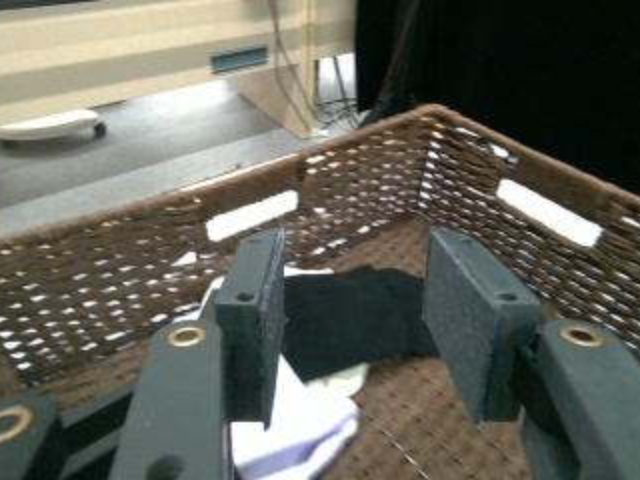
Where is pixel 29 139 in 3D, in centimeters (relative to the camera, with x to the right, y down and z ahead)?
(-113.6, -39.4, 165.6)

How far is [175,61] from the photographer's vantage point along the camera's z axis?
4.574 feet

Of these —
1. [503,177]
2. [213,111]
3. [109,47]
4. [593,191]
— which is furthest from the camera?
[213,111]

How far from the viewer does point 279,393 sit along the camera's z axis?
0.275 metres

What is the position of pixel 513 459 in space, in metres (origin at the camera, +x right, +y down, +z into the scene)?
(0.119, 0.136, 0.270)

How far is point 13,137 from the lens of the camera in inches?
64.28

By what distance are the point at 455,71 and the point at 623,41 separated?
54.1 centimetres

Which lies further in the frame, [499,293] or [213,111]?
[213,111]

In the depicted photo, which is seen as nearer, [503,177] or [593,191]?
[593,191]

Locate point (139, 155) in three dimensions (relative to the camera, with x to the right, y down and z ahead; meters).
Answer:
(-0.737, -0.346, 1.746)

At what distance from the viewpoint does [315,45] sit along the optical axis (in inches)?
64.90

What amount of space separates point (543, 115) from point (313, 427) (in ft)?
4.253

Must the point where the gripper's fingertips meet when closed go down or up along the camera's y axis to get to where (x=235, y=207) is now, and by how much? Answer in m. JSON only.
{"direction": "up", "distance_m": 0.032}

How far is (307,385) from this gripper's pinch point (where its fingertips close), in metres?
0.198

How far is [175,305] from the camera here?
0.328 meters

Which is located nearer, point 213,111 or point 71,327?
point 71,327

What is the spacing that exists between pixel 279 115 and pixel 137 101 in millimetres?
737

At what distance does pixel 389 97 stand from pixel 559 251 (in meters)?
1.399

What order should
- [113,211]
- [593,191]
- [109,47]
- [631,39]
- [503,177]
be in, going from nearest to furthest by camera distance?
[113,211] → [593,191] → [503,177] → [631,39] → [109,47]

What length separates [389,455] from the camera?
269mm

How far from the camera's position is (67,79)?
1.248 meters

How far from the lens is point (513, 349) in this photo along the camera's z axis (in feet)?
0.246

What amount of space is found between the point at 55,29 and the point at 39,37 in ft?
0.155

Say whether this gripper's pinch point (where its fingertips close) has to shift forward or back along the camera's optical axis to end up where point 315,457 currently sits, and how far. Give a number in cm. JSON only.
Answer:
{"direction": "forward", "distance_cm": 13.8}

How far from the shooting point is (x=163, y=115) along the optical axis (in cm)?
200.9

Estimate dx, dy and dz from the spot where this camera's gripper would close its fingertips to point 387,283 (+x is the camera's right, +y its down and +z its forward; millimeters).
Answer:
(47, 28, 243)

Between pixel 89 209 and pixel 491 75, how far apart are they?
140.2 centimetres
